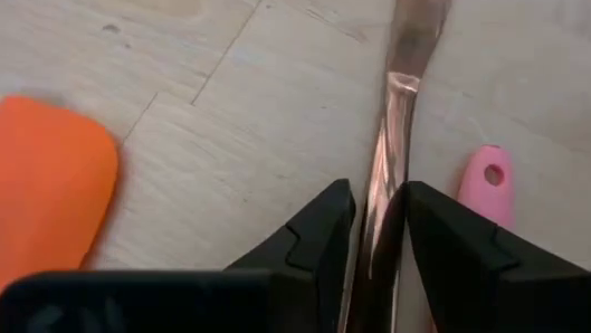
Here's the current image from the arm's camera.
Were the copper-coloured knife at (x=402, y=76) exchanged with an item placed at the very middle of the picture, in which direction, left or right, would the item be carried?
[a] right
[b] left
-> a
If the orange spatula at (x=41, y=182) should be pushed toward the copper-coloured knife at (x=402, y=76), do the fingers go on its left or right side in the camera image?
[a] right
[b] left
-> b
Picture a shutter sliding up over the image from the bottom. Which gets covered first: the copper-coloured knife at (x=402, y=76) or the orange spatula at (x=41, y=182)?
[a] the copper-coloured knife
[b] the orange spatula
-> b
